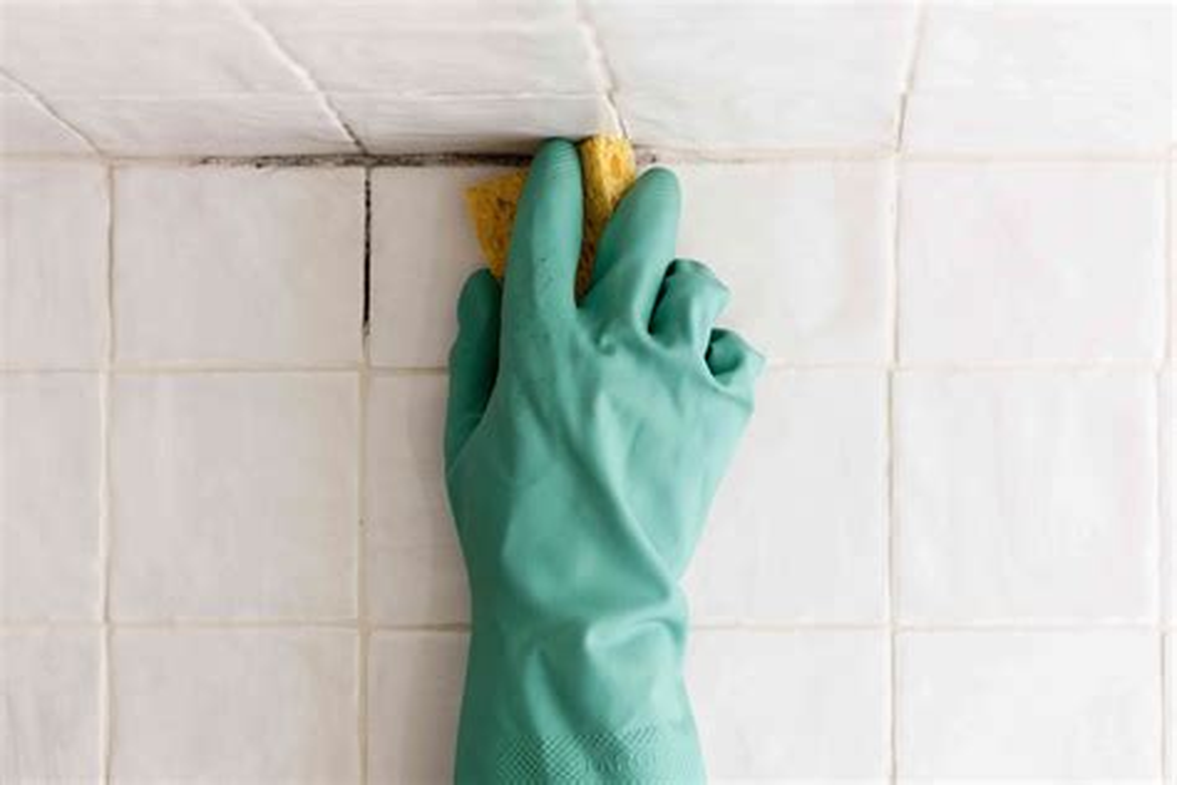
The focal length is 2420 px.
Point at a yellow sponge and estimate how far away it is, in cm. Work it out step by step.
Position in the image: (597, 202)
Edge pixels: (478, 234), (634, 170)
Span in pixels = √((634 − 478)² + (234 − 170)²) = 169 px
Physical span ≈ 7.5 cm
Depth = focal length × physical span / span in pixels = 2420 × 7.5 / 169 = 107.4 cm
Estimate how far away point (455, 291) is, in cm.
110.7
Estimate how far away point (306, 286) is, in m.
1.110
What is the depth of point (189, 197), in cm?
111.3
